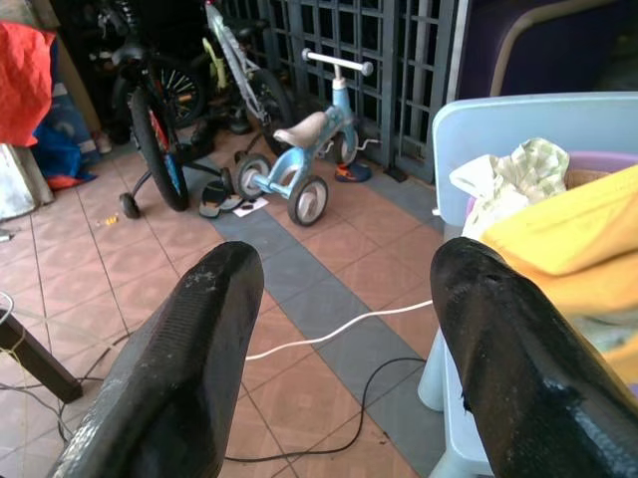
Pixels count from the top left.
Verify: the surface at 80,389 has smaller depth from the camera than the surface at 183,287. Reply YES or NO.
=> NO
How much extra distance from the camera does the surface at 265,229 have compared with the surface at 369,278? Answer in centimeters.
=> about 21 cm
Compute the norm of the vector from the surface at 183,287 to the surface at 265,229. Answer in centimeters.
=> about 138 cm
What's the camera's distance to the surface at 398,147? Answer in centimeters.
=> about 160 cm
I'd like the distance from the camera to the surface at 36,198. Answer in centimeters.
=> about 167 cm
